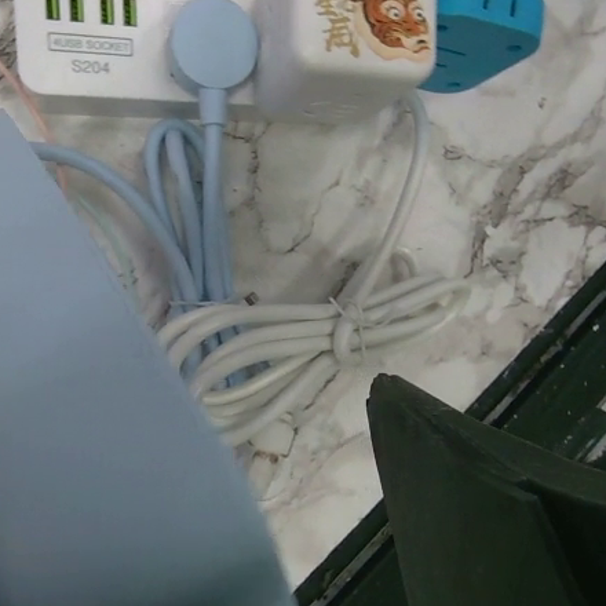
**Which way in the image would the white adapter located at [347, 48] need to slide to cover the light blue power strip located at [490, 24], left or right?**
Right

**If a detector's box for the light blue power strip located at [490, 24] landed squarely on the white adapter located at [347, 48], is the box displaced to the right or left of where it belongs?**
Left

